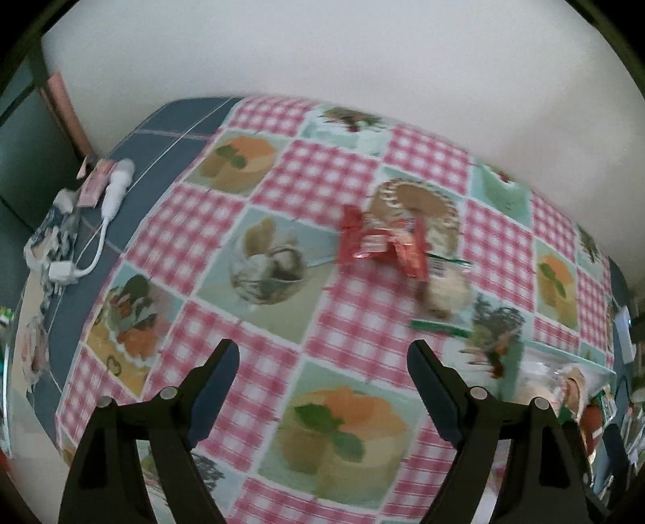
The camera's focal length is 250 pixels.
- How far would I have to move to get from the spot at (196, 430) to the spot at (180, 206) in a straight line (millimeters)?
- about 278mm
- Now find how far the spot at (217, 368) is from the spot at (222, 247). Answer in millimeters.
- about 179mm
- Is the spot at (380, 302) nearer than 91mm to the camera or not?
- no
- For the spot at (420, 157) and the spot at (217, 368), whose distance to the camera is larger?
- the spot at (420, 157)
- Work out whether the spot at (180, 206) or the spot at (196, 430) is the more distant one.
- the spot at (180, 206)
